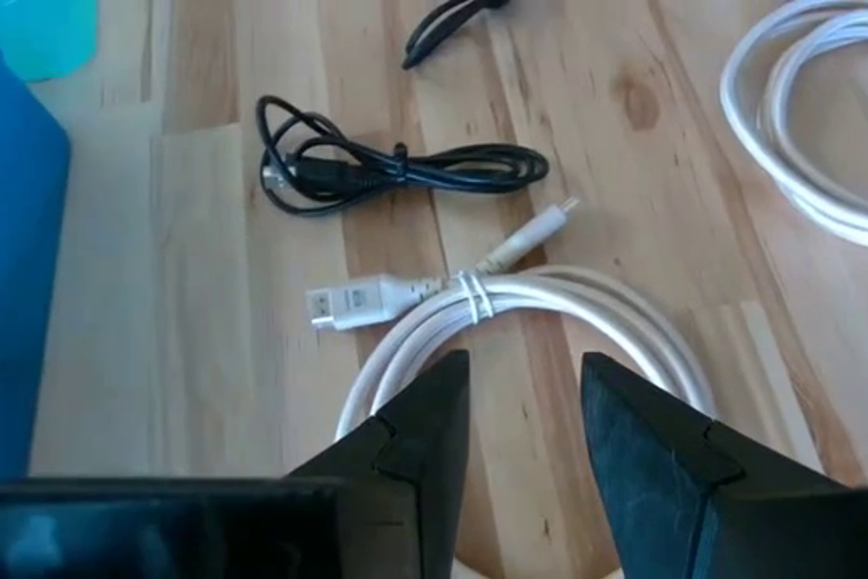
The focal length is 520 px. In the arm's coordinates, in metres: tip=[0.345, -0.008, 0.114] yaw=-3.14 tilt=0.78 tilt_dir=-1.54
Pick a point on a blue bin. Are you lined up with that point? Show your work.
Blue bin: at (18, 145)
Spot straight below the gripper: (517, 455)
Gap right in the image ≈ -0.208 m
Gap up in the image ≈ 0.119 m
Image right, in the arm's axes = (cos(yaw), sin(yaw)) = (cos(-3.14), sin(-3.14)) = (-1.000, -0.002)
Image up, in the arm's axes = (-sin(yaw), cos(yaw)) = (0.002, -1.000)
Move = gap right × image right + gap up × image up = -0.208 × (-1.000, -0.002) + 0.119 × (0.002, -1.000) = (0.208, -0.119) m
New position = tip + move = (0.345, -0.008) + (0.208, -0.119) = (0.553, -0.127) m
Distance to move = √(0.208² + (-0.119)²) = 0.240 m
Lined up (within 0.02 m)? 0.240 ≥ 0.02, so no
